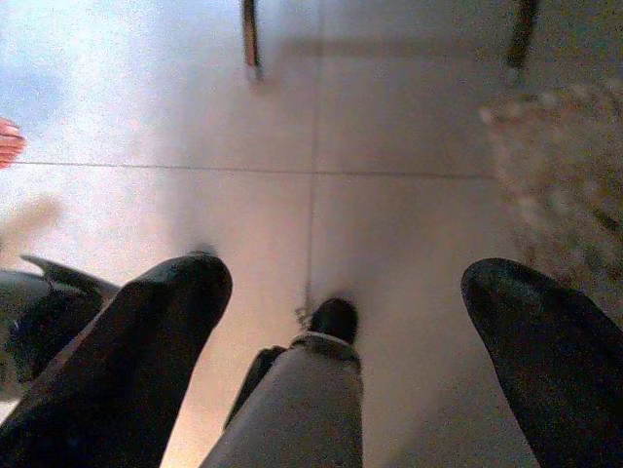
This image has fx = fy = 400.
### Is point (611, 139) set back farther from the camera than point (517, 313)?
yes

### Find the distance between point (519, 136) and the camera. (in metres)
0.615 metres

### How far away from the viewer does point (200, 58) sit (metres)?
0.647 metres

### Is point (104, 322) more remote from the camera than point (91, 97)?
no

### Report the depth value at point (586, 269). (in metres)
0.594 metres

